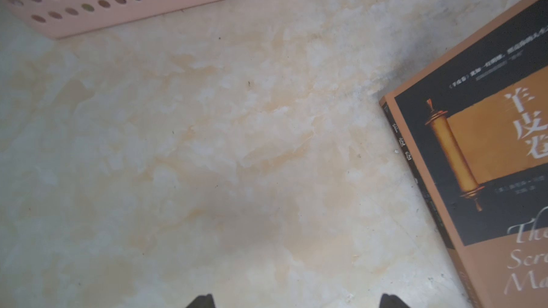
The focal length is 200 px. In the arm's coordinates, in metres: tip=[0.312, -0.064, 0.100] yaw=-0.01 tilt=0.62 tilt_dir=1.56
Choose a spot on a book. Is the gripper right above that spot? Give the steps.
Book: pixel (480, 117)
Where the gripper would land: (285, 253)
Offset right in the image ~ 0.139 m
Offset up in the image ~ 0.097 m
Image right, in the arm's axes = (cos(yaw), sin(yaw)) = (cos(-0.01), sin(-0.01)) = (1.000, -0.010)
Image up, in the arm's axes = (-sin(yaw), cos(yaw)) = (0.010, 1.000)
Move = offset right * image right + offset up * image up = 0.139 * (1.000, -0.010) + 0.097 * (0.010, 1.000) = (0.140, 0.096) m
Goal = tip + move = (0.312, -0.064) + (0.140, 0.096) = (0.452, 0.032) m
Distance to move = sqrt(0.140**2 + 0.096**2) = 0.170 m
Lined up (within 0.02 m)? 0.170 >= 0.02, so no
